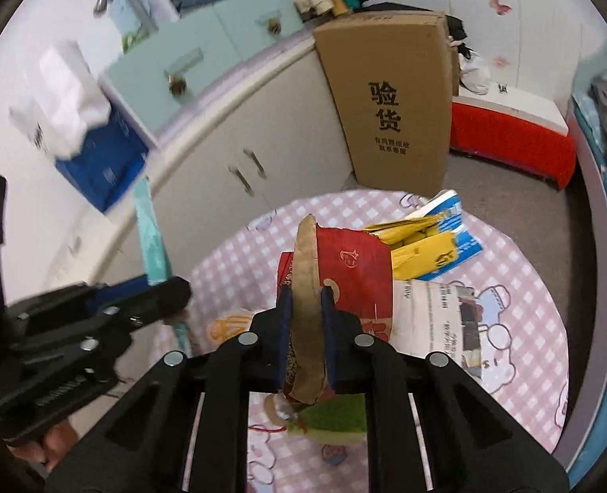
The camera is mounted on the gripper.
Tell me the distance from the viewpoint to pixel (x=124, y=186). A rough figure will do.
roughly 513 millimeters
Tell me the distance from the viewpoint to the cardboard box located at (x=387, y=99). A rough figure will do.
roughly 721 millimeters
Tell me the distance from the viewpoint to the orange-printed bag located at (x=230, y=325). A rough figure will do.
roughly 241 millimeters
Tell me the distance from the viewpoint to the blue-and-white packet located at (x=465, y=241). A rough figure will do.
roughly 234 millimeters
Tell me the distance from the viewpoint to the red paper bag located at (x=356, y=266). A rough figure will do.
roughly 151 millimeters
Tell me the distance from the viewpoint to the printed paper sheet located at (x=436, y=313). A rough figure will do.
roughly 195 millimeters
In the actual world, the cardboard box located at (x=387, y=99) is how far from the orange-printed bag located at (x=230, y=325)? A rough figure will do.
roughly 863 millimeters
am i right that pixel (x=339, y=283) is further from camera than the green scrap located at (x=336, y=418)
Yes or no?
no
